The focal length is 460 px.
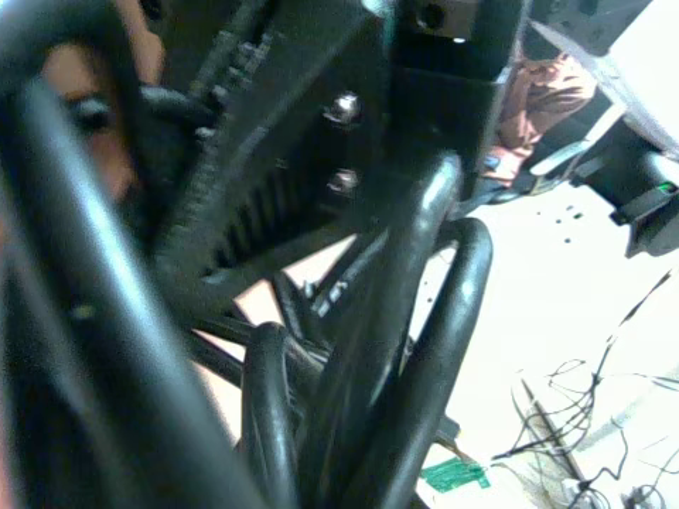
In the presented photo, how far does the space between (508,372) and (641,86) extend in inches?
66.64

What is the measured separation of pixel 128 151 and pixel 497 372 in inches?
73.30

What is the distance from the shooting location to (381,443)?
68 millimetres

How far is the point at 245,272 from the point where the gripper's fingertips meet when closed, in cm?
3.7

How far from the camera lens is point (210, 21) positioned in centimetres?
9.8

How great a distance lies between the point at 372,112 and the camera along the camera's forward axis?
0.110 metres

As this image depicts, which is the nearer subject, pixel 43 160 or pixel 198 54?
pixel 43 160

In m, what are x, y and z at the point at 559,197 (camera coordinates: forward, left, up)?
(0.374, -0.176, 0.046)

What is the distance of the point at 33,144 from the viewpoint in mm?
61

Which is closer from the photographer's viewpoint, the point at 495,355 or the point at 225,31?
the point at 225,31

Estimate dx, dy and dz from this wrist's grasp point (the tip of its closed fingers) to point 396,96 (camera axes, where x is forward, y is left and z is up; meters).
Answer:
(0.031, -0.020, 0.077)

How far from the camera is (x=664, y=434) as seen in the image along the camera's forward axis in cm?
136.1

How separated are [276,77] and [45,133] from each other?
0.043m

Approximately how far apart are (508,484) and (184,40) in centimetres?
163.3

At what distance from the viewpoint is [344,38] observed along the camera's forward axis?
0.298 ft

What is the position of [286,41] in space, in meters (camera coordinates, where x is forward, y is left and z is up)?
(0.089, 0.010, 0.042)

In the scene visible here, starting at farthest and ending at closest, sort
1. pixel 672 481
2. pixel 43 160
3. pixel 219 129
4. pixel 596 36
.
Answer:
pixel 672 481
pixel 596 36
pixel 219 129
pixel 43 160

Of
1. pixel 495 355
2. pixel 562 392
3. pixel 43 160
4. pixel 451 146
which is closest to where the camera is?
pixel 43 160

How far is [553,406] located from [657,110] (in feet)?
5.165

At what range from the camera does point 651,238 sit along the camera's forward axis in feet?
1.151

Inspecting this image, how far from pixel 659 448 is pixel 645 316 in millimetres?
420

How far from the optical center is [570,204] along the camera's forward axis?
36.7cm

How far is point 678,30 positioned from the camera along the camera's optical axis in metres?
0.235

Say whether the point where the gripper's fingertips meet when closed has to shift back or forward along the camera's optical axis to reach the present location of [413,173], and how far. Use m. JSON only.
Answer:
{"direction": "forward", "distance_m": 0.034}

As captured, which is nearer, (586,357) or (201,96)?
(201,96)

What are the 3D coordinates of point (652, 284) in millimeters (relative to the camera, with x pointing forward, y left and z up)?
(1284, -857, -83)

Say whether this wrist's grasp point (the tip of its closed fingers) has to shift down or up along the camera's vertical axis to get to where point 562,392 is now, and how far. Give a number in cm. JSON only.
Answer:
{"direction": "down", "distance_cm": 43.6}
